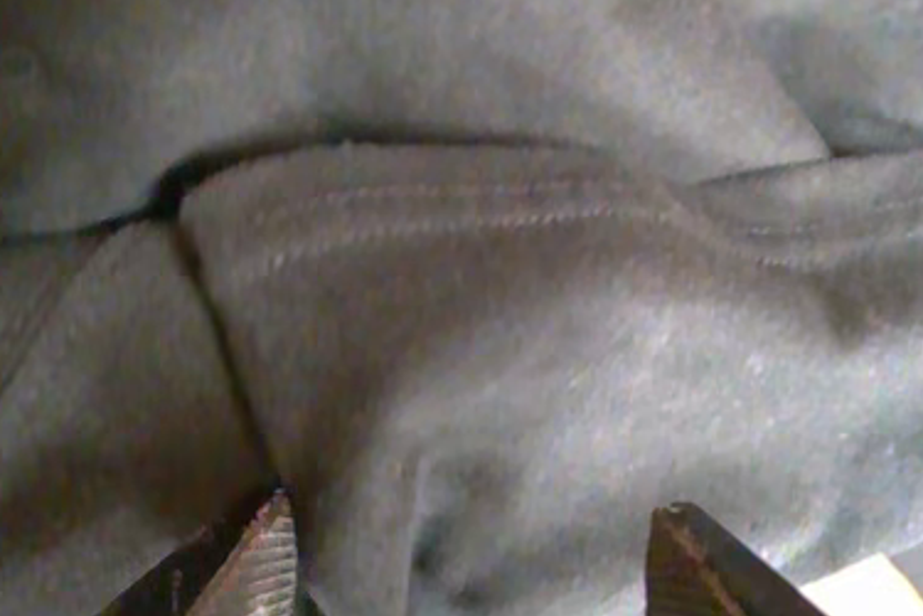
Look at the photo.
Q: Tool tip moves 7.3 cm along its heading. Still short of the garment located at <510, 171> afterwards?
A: No
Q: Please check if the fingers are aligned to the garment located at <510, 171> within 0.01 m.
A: No
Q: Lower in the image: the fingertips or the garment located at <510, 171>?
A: The fingertips
